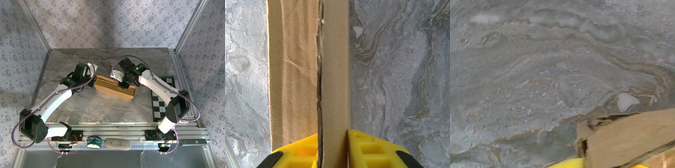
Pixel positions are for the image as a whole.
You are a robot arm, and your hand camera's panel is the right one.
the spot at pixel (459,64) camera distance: 32 centimeters
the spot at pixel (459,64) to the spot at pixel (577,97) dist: 13 centimeters
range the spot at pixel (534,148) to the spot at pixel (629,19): 17 centimeters
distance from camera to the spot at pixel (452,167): 29 centimeters
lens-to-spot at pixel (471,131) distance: 29 centimeters
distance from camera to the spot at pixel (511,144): 29 centimeters
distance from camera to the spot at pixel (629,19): 31 centimeters
